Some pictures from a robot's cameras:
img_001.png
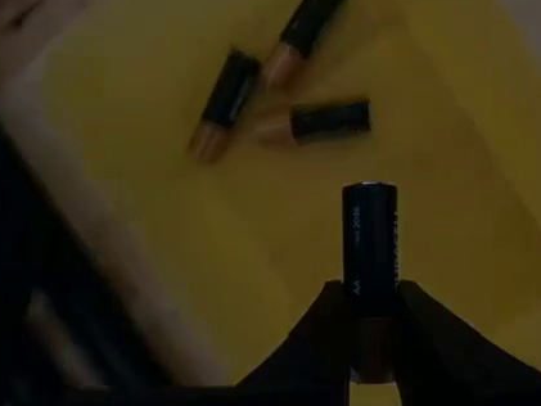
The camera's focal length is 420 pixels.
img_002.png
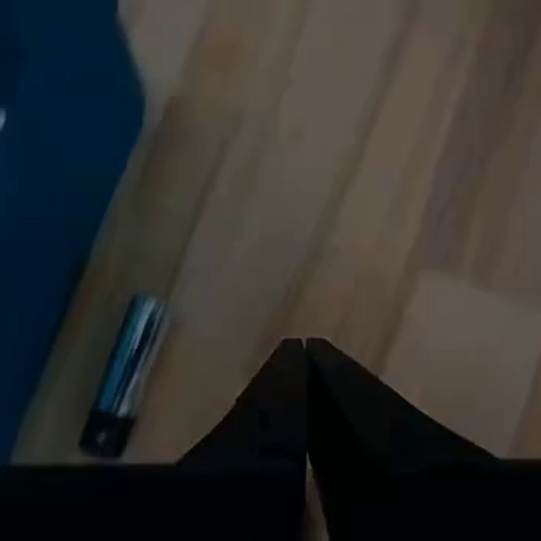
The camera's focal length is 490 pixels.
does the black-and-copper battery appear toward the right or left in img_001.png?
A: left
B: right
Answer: B
